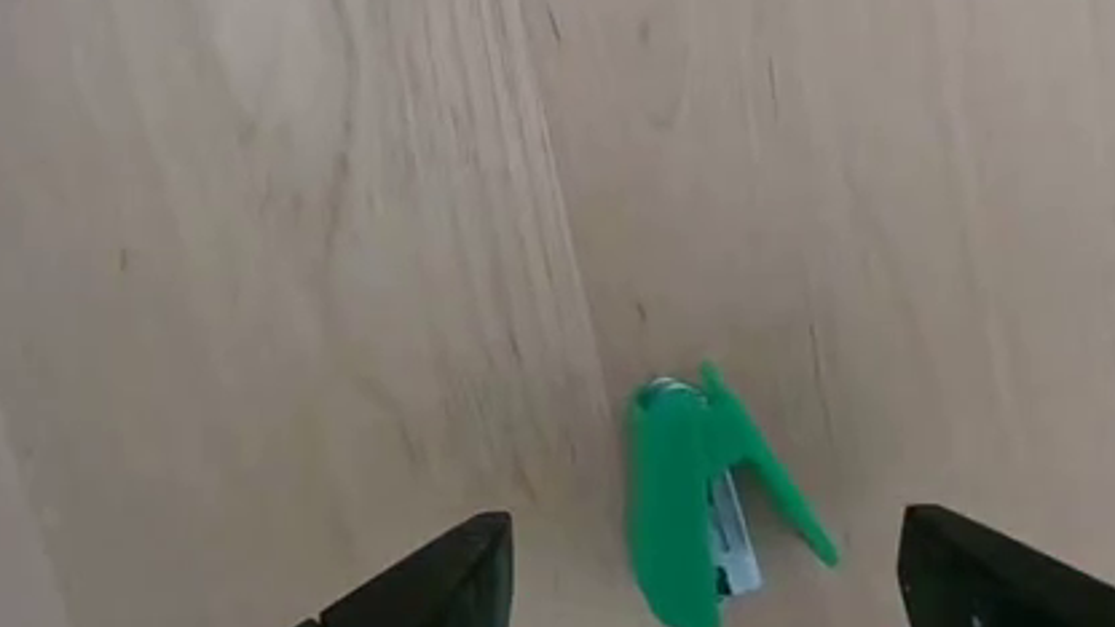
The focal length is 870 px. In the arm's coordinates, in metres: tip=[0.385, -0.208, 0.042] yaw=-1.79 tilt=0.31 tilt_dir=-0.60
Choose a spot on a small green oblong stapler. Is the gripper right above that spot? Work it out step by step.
Small green oblong stapler: pixel (698, 438)
Spot straight below the gripper: (671, 503)
Gap right in the picture ≈ 0.004 m
Gap up in the picture ≈ 0.010 m
Picture right, in the arm's axes = (cos(yaw), sin(yaw)) = (cos(-1.79), sin(-1.79)) = (-0.217, -0.976)
Picture up, in the arm's axes = (-sin(yaw), cos(yaw)) = (0.976, -0.217)
Move = gap right * picture right + gap up * picture up = 0.004 * (-0.217, -0.976) + 0.010 * (0.976, -0.217) = (0.009, -0.006) m
Goal = tip + move = (0.385, -0.208) + (0.009, -0.006) = (0.394, -0.214) m
Length of the move = sqrt(0.009^2 + (-0.006)^2) = 0.011 m
Lined up (within 0.02 m)? 0.011 < 0.02, so yes
